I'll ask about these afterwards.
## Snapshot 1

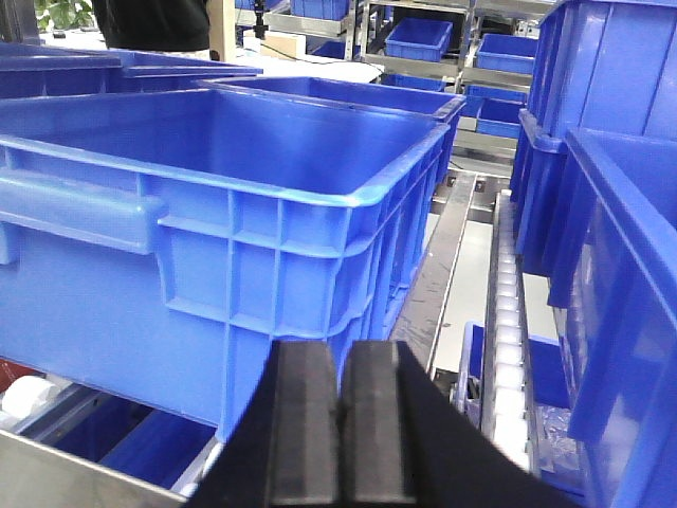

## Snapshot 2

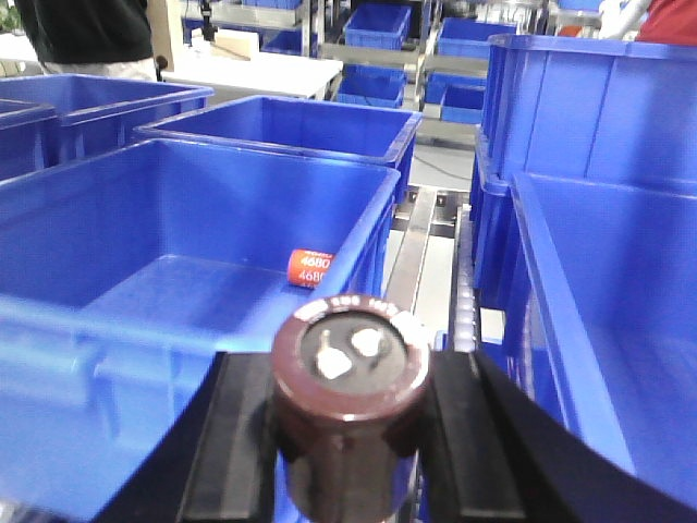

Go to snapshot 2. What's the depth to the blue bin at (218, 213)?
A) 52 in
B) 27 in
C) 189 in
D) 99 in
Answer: B
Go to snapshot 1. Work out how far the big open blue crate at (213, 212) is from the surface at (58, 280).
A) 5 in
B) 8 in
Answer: A
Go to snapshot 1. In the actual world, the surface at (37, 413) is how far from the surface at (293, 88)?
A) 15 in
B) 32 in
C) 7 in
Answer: B
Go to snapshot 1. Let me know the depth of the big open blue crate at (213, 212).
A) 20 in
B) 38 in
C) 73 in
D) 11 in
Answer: D
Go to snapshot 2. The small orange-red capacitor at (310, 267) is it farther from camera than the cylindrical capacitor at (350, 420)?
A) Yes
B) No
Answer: A
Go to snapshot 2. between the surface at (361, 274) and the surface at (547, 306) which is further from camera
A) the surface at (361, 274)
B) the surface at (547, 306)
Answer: A
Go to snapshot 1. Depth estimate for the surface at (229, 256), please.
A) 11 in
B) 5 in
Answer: A
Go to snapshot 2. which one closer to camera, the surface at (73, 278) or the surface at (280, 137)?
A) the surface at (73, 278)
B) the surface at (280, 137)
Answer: A
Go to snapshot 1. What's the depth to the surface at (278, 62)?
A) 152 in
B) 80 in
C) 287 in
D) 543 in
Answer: B
